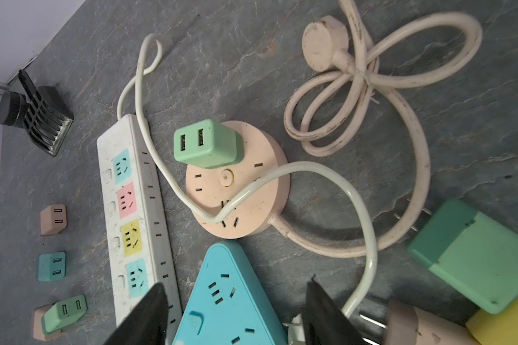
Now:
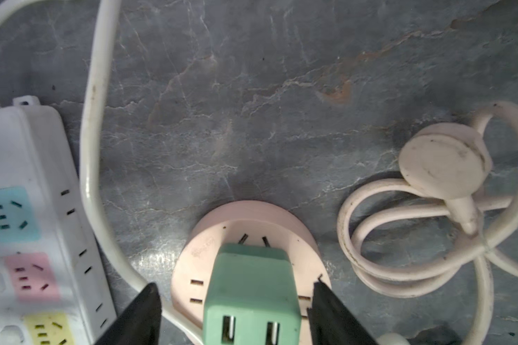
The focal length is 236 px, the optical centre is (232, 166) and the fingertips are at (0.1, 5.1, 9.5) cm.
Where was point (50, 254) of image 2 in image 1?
[134, 182]
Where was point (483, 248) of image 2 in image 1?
[358, 74]
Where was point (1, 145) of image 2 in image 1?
[122, 132]
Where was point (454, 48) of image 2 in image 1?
out of view
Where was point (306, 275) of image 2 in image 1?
[256, 148]
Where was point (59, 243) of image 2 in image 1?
[138, 175]
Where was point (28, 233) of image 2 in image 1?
[127, 173]
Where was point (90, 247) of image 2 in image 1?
[155, 185]
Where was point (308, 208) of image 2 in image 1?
[269, 122]
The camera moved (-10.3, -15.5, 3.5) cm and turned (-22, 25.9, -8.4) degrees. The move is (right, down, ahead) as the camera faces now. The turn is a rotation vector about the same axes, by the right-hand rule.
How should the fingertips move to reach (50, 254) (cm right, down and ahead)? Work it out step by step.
Same point in image 1: (134, 182)
Lens distortion: small
With the camera's turn undone = (134, 182) rotated by (22, -25.9, 8.4) degrees = (-46, 41)
Disparity in y = 41 - 254 = -213 px
Pixels from centre = 41 - 166 = -125 px
Depth = (focal length * move down - pixels from centre * move ahead) / disparity = (236 * (-15.5) - (-125) * 3.5) / (-213) = (-3658 - (-437.5)) / (-213) = -3220.5 / (-213) = 15.1 cm
Right of the camera ~ -11.7 cm
Down from the camera ~ 5.3 cm
Offset = (right, down, depth) - fingertips = (-11.7, 5.3, 15.1) - (0.1, 5.1, 9.5) = (-11.8, 0.2, 5.6) cm
Between the fingers? no
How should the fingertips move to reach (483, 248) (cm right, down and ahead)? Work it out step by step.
Same point in image 1: (358, 74)
Lens distortion: small
With the camera's turn undone = (358, 74) rotated by (22, -25.9, 8.4) degrees = (273, -15)
Disparity in y = -15 - 248 = -263 px
Pixels from centre = -15 - 166 = -181 px
Depth = (focal length * move down - pixels from centre * move ahead) / disparity = (236 * (-15.5) - (-181) * 3.5) / (-263) = (-3658 - (-633.5)) / (-263) = -3024.5 / (-263) = 11.5 cm
Right of the camera ~ 12.3 cm
Down from the camera ~ 3.8 cm
Offset = (right, down, depth) - fingertips = (12.3, 3.8, 11.5) - (0.1, 5.1, 9.5) = (12.2, -1.3, 2.0) cm
Between the fingers? no
